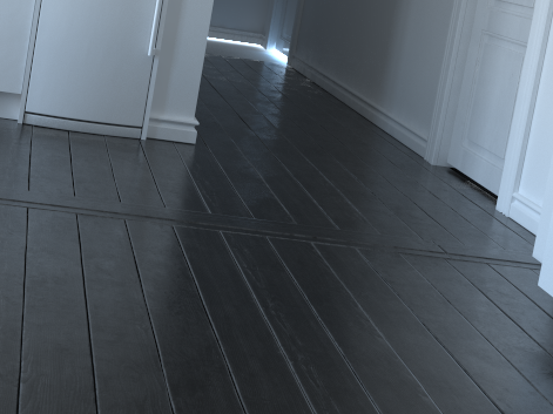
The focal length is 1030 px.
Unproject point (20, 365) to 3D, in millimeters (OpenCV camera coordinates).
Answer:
(-614, 377, 2543)

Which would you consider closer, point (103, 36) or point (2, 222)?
point (2, 222)

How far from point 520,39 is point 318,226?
162 centimetres

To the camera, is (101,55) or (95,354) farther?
(101,55)

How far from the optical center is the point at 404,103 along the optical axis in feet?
20.6

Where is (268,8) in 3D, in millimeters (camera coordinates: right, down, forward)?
(-64, -1894, 9890)

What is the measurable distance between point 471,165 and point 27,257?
2911 millimetres

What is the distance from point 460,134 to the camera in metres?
5.63

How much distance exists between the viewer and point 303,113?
6.62 m

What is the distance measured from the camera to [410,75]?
6.23m

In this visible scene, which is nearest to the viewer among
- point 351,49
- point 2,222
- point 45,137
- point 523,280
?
point 2,222

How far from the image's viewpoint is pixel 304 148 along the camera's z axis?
5559 millimetres

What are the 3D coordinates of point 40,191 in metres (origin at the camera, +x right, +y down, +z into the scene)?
(-0.88, -0.05, 3.88)

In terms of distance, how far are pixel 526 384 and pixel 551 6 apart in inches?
85.9

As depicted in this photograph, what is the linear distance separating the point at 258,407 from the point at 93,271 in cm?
85

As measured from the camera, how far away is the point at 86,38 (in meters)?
4.81

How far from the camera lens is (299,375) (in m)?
2.78

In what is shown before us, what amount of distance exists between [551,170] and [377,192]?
0.91m

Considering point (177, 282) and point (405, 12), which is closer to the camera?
point (177, 282)

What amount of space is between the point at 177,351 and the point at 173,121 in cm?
247

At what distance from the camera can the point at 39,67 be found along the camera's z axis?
4820 mm

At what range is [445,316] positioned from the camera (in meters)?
3.44

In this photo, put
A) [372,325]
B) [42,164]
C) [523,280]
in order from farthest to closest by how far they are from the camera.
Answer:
[42,164] > [523,280] > [372,325]
